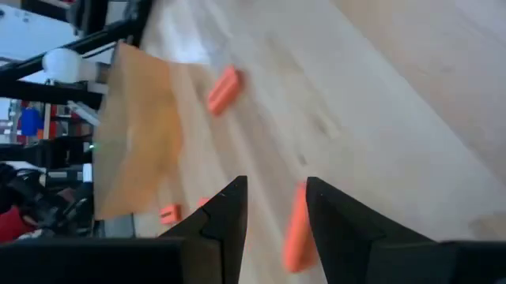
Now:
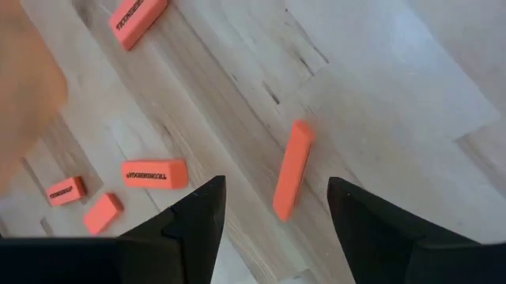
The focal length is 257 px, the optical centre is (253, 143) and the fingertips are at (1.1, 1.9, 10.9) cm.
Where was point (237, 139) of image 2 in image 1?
[274, 193]
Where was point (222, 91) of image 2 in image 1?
[267, 151]
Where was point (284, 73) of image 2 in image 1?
[307, 138]
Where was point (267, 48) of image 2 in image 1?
[298, 118]
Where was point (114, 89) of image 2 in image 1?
[206, 143]
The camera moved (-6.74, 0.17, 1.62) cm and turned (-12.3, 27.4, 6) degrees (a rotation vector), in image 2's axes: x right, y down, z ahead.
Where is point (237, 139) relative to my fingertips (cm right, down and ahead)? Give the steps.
In image 1: (274, 193)
Lens distortion: small
Corrected for the turn = (274, 193) rotated by (12.3, -27.4, -6) degrees = (149, 142)
Parallax in x = 149 - 237 = -88 px
Pixels from centre = 149 - 253 = -104 px
Depth = (focal length × move right - pixels from centre × move ahead) / parallax = (257 × (-6.74) - (-104) × 1.62) / (-88) = (-1732.18 - (-168.48)) / (-88) = -1563.7 / (-88) = 17.8 cm
Right of the camera = (x - centre x) × depth / focal length = (237 - 253) × 17.8 / 257 = -1.1 cm
Down from the camera = (y - centre y) × depth / focal length = (139 - 143) × 17.8 / 257 = -0.3 cm
Offset = (right, down, depth) - fingertips = (-1.1, -0.3, 17.8) - (1.1, 1.9, 10.9) = (-2.2, -2.2, 6.9) cm
If I closed now, would that point be between the fingertips? no
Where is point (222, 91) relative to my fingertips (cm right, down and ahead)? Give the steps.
In image 1: (267, 151)
Lens distortion: small
Corrected for the turn = (267, 151) rotated by (12.3, -27.4, -6) degrees = (134, 98)
Parallax in x = 134 - 222 = -88 px
Pixels from centre = 134 - 253 = -119 px
Depth = (focal length × move right - pixels from centre × move ahead) / parallax = (257 × (-6.74) - (-119) × 1.62) / (-88) = (-1732.18 - (-192.78)) / (-88) = -1539.4 / (-88) = 17.5 cm
Right of the camera = (x - centre x) × depth / focal length = (222 - 253) × 17.5 / 257 = -2.1 cm
Down from the camera = (y - centre y) × depth / focal length = (91 - 143) × 17.5 / 257 = -3.5 cm
Offset = (right, down, depth) - fingertips = (-2.1, -3.5, 17.5) - (1.1, 1.9, 10.9) = (-3.2, -5.4, 6.6) cm
If I closed now, would that point be between the fingertips? no
